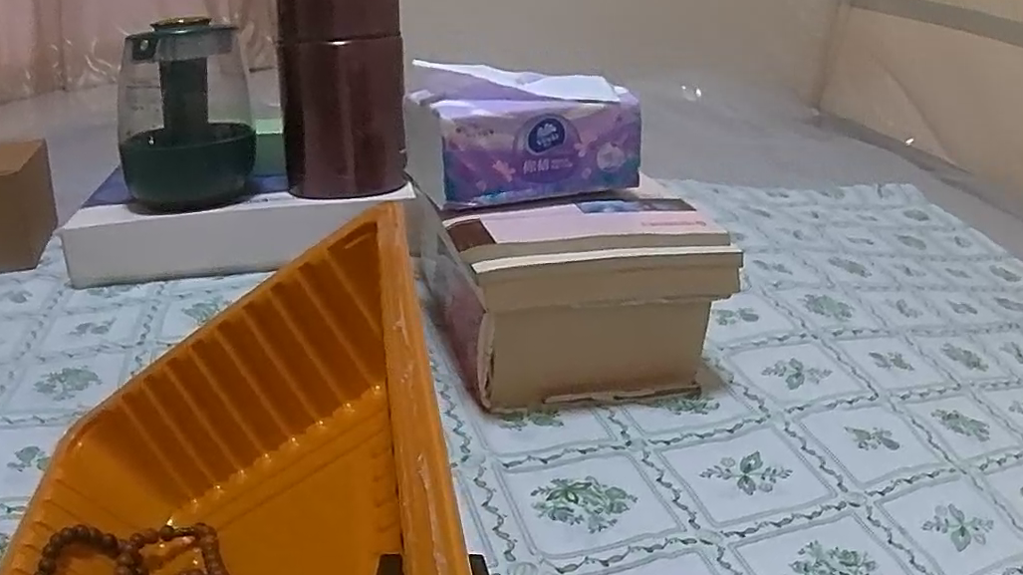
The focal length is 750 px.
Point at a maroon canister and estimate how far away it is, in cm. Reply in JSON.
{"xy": [343, 89], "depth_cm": 58.3}
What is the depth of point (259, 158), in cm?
66.5
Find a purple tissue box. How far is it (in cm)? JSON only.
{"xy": [532, 143], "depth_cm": 42.3}
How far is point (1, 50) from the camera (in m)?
1.742
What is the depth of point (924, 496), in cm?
35.2
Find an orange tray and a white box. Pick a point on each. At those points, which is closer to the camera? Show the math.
Orange tray: at (273, 423), depth ≈ 33.5 cm
White box: at (233, 233), depth ≈ 60.1 cm
Compare the depths: 33.5 < 60.1
Answer: orange tray
